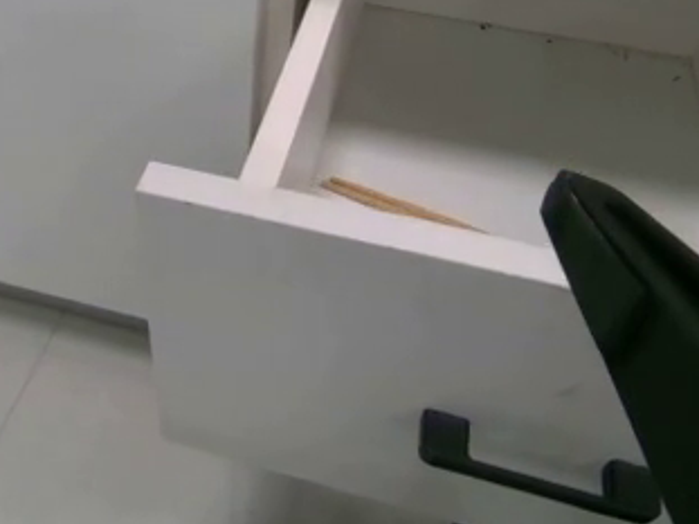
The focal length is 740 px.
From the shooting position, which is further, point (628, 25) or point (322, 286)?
point (628, 25)

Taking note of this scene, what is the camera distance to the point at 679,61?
671mm

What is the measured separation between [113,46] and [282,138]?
0.20m

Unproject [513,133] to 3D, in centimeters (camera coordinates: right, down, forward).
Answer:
(12.2, -9.8, 59.4)

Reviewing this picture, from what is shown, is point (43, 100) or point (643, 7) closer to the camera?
point (43, 100)

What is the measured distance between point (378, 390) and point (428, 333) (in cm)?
5.2

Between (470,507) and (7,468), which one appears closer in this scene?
(470,507)

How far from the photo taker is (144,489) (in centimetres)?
72.0

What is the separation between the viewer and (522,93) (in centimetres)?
62.5

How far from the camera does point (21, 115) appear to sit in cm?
54.9

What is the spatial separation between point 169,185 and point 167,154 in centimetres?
28.9

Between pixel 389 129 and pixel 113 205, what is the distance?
0.24m

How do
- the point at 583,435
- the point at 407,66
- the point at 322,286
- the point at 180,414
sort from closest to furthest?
1. the point at 322,286
2. the point at 583,435
3. the point at 180,414
4. the point at 407,66

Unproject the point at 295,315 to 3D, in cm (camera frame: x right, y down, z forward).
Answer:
(-2.4, 2.3, 32.0)

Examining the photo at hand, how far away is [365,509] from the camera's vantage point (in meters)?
0.76

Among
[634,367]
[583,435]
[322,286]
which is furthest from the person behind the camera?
[583,435]

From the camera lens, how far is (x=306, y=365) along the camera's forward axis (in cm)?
34.6

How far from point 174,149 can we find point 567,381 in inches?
13.59

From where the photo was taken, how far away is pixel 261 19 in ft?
1.52

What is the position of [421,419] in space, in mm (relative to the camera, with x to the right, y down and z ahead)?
(32, 74, 358)

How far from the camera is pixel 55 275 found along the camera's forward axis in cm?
69.3

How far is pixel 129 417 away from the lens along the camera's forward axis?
76.0cm

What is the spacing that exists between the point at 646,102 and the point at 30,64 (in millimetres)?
482
